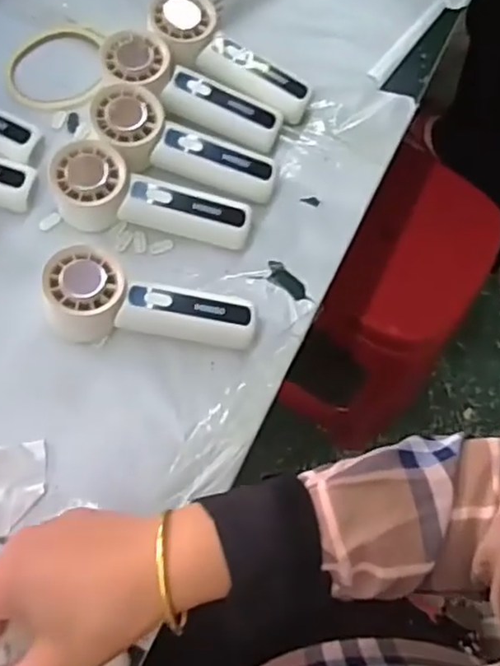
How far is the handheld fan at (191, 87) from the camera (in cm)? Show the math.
Edge pixels: (102, 42), (278, 140)
Physical span ≈ 16.9 cm
Span in pixels = √((278 - 102)² + (140 - 42)²) = 201 px
Focal length ≈ 640 px
Distance = focal length · physical span / span in pixels = 640 · 16.9 / 201 = 53.8 cm
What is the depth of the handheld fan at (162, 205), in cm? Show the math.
Edge pixels: (47, 164), (242, 249)
Physical span ≈ 16.7 cm
Span in pixels = √((242 - 47)² + (249 - 164)²) = 213 px
Distance = focal length · physical span / span in pixels = 640 · 16.7 / 213 = 50.2 cm
